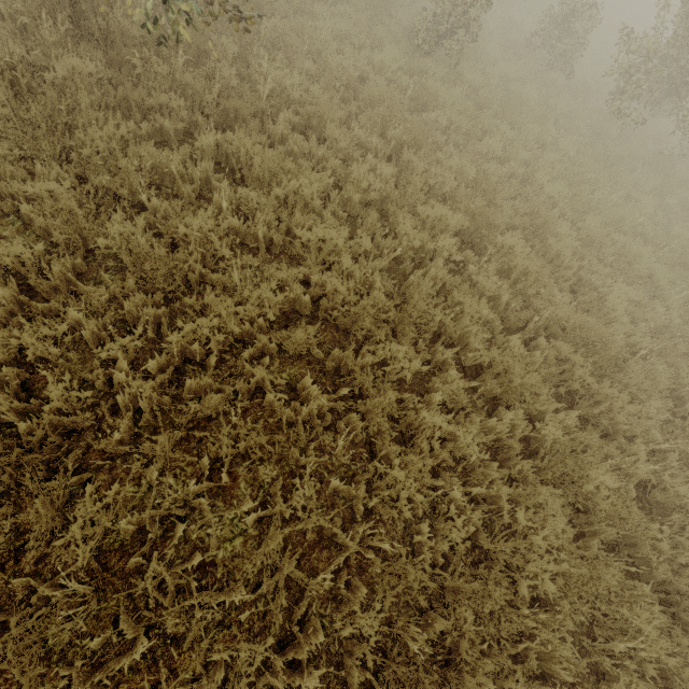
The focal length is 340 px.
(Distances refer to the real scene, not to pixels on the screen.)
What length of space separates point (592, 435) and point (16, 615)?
18.3 feet

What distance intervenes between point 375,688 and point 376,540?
100 cm

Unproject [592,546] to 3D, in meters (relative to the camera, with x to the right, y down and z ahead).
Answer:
(2.64, 2.15, 3.66)

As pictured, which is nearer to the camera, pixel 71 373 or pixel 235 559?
pixel 235 559

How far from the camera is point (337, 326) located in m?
4.26

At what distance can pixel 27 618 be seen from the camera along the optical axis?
2.30 meters

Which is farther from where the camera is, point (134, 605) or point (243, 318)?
point (243, 318)

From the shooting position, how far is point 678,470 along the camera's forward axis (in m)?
4.35

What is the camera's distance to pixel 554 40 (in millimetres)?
11414

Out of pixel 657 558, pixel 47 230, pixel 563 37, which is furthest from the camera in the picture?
pixel 563 37

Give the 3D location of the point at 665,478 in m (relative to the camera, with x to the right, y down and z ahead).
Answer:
(3.88, 1.62, 4.16)

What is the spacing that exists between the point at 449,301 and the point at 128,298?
3840 millimetres

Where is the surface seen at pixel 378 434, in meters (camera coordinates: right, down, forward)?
(0.36, 0.94, 3.62)

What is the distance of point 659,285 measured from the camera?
273 inches

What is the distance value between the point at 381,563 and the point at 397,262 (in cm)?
386

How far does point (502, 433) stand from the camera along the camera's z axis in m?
3.92

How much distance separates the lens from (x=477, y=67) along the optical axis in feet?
30.3

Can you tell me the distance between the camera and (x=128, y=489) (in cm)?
281

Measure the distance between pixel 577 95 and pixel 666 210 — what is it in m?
5.22

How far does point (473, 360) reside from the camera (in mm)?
4395

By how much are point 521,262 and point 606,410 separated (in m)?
2.34

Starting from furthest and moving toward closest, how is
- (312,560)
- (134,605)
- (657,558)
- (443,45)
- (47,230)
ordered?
(443,45)
(657,558)
(47,230)
(312,560)
(134,605)

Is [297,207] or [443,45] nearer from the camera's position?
[297,207]
